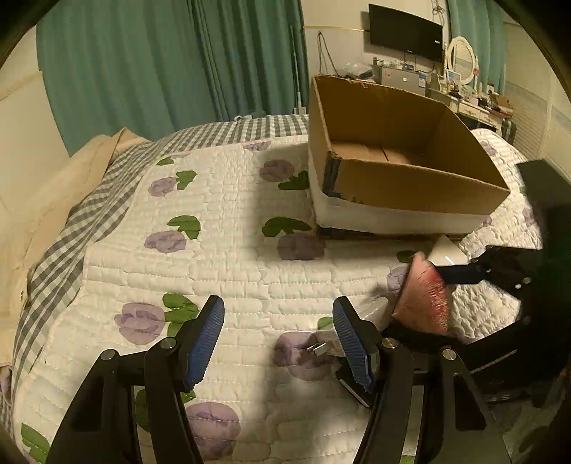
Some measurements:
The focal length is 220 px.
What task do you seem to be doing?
I seem to be picking up small items on the bed, perhaps to put them in a container.
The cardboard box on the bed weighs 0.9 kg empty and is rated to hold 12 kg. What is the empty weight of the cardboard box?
The cardboard box weighs 0.9 kg when empty.
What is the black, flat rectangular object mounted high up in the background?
It looks like a monitor or TV screen.
From the viewpoint of this shot, is the box near column 399, row 142 under 600 mm away? Answer yes or no.
yes
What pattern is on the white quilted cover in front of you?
It has purple flowers with green leaves.
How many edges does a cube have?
A cube has 12 edges.
